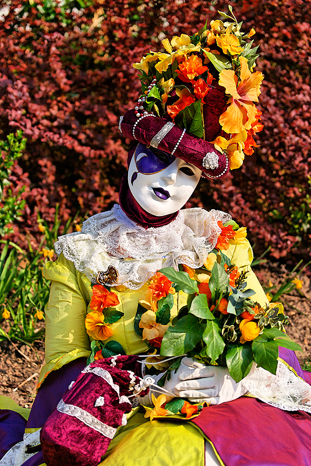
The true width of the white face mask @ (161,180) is 0.16 metres.
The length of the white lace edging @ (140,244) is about 0.40 metres.
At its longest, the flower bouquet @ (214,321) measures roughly 0.35 metres.
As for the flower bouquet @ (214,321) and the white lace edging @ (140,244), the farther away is the white lace edging.
